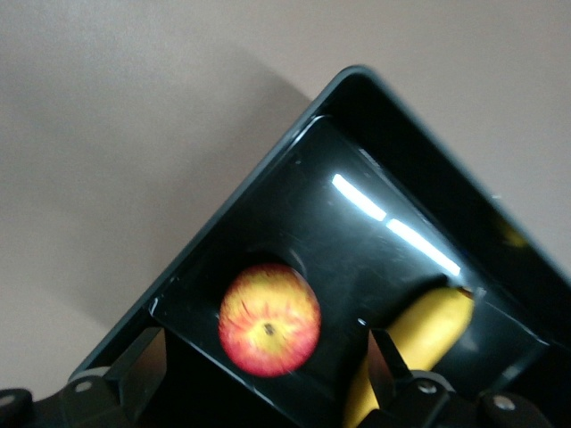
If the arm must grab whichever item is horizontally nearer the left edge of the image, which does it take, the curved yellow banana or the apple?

The apple

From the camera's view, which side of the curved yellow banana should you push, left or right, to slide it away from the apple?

Left

